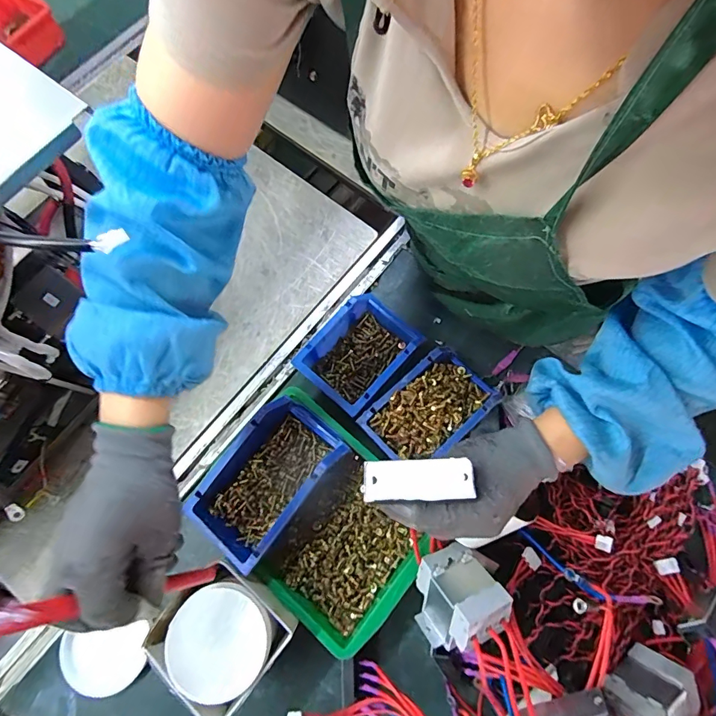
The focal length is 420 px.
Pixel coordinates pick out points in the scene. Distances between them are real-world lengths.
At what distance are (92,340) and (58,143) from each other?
172 millimetres

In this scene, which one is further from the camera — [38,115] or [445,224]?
[38,115]

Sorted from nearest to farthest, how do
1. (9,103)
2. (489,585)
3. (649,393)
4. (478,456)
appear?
(649,393)
(478,456)
(489,585)
(9,103)

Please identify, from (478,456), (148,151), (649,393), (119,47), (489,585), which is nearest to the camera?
(148,151)

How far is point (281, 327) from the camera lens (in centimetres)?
63.2

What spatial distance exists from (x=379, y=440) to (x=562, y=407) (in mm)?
227

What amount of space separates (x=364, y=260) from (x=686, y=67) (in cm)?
53.2

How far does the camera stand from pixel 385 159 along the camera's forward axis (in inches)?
10.41

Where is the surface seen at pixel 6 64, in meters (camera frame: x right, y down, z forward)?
(-0.369, -0.308, 0.441)

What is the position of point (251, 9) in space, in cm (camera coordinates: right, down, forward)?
(-5.6, -18.4, 22.2)

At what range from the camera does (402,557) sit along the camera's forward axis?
0.48m

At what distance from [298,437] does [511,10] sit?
41.6cm

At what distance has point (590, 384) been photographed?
12.47 inches

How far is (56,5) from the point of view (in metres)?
0.81

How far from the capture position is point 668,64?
147mm

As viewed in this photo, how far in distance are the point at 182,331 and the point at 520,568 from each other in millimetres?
435

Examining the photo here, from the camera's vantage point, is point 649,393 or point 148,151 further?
point 649,393

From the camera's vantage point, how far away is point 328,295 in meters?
0.65

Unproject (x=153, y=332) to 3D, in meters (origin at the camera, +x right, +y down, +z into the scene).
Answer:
(-0.139, -0.017, 0.286)

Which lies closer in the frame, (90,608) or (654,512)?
(90,608)

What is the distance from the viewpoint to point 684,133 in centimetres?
16.7

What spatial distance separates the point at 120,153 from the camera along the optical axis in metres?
0.27

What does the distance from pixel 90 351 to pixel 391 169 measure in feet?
0.77
